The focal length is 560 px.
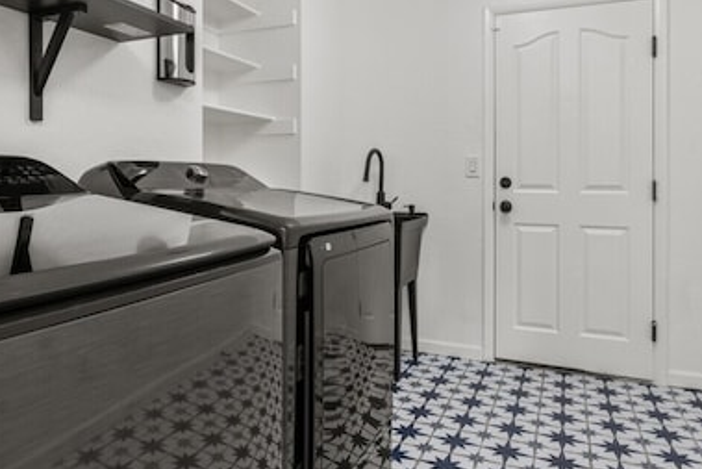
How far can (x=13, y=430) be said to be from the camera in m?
0.62

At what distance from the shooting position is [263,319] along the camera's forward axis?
3.54 ft

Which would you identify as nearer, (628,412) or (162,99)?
(162,99)

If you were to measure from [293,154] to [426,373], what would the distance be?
4.57ft

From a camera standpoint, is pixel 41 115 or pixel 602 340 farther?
pixel 602 340

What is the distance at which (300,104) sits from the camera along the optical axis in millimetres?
2984

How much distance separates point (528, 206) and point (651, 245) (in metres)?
0.64

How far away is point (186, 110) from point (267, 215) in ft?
3.07

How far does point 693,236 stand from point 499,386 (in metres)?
1.26

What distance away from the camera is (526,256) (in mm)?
3234

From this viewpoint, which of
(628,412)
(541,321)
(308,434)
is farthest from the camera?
(541,321)

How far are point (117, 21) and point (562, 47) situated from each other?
2.43m

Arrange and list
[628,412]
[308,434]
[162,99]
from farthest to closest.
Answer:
[628,412], [162,99], [308,434]

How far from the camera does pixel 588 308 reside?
3134 mm

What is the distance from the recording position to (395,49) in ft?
11.1

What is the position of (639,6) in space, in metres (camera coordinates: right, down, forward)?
(1.53, -1.21, 2.90)

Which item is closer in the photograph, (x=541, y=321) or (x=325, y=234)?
(x=325, y=234)

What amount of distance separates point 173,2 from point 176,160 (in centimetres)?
53

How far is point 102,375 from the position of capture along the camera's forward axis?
0.73 m

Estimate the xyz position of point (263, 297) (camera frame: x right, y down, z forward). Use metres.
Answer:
(-0.16, 0.12, 1.08)

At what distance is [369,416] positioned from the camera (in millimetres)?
1672

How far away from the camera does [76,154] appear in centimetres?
156

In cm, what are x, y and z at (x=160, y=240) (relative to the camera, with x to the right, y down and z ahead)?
(-31, 1, 91)
